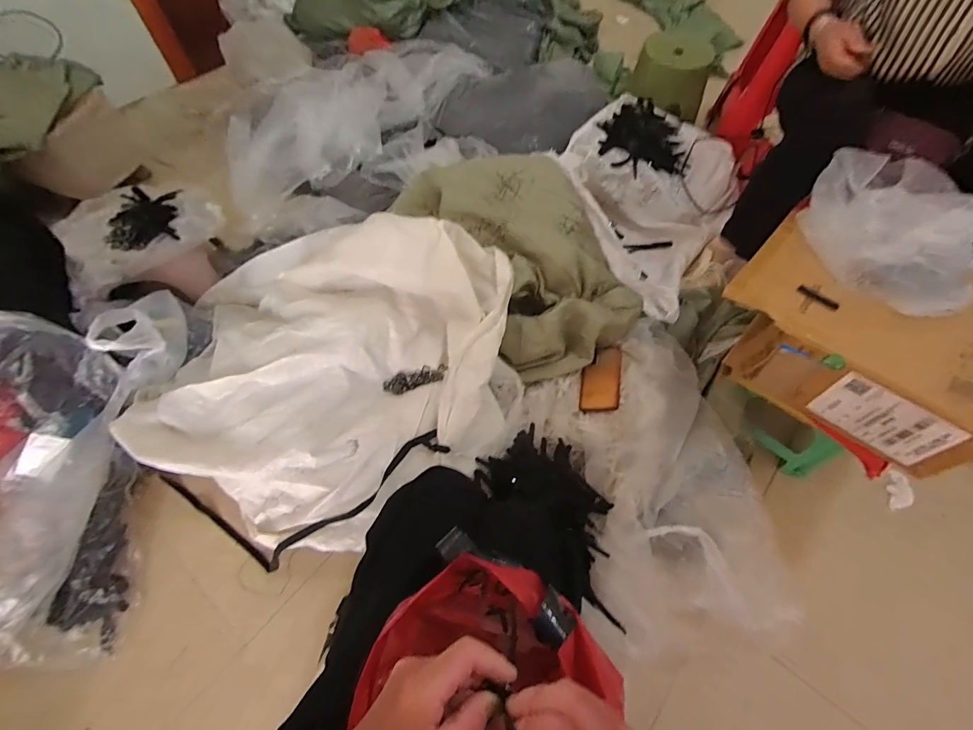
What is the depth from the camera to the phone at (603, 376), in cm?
84.6
